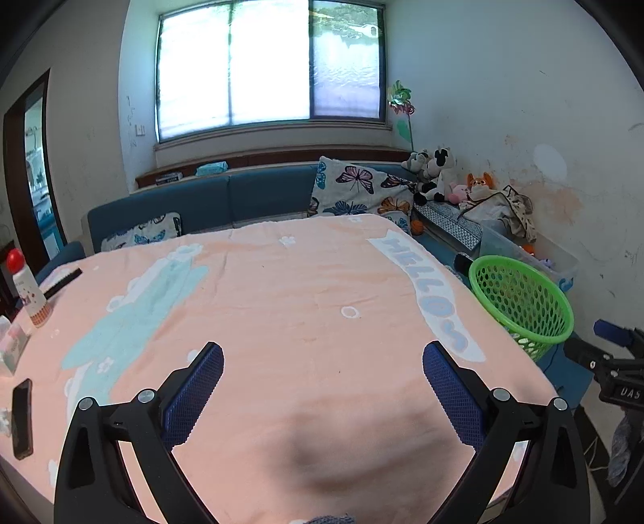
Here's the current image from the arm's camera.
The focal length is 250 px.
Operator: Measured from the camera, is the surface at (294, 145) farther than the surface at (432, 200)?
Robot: yes
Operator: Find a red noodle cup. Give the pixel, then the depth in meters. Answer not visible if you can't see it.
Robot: not visible
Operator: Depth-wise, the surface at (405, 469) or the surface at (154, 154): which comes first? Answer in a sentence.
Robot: The surface at (405, 469) is in front.
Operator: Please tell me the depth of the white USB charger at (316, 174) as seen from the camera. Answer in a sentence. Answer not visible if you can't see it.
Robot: not visible
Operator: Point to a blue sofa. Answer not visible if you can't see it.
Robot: (226, 198)
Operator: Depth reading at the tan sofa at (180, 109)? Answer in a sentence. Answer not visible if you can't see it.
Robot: not visible
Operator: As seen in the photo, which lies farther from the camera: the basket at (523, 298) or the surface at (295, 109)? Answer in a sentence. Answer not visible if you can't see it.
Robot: The surface at (295, 109) is the more distant one.
